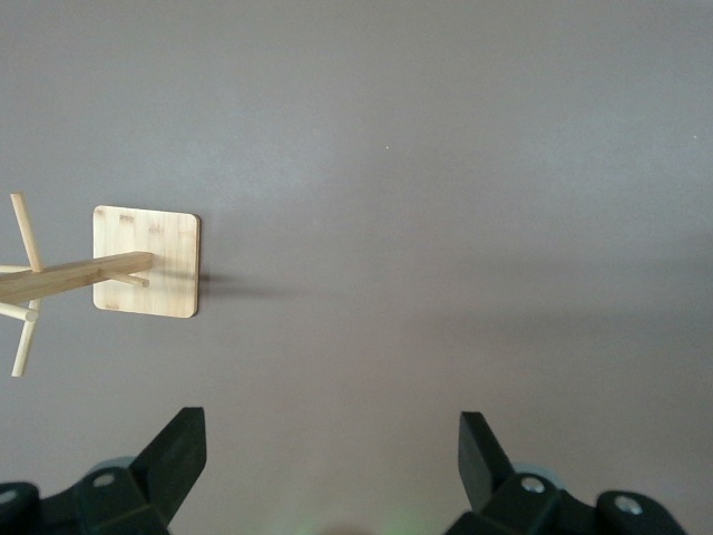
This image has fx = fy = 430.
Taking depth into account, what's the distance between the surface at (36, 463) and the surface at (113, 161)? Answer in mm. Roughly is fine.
My estimate is 523 mm.
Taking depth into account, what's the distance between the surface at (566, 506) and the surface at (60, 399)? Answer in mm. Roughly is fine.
My estimate is 821 mm.
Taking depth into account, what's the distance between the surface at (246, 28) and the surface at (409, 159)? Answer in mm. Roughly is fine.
My estimate is 298 mm.
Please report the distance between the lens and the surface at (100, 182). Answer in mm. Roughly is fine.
About 650 mm.
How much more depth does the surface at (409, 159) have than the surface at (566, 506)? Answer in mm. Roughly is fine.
By about 521 mm.
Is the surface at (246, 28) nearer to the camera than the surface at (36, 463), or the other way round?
That would be the surface at (246, 28).
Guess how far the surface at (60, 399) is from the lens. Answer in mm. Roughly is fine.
702 mm, roughly.
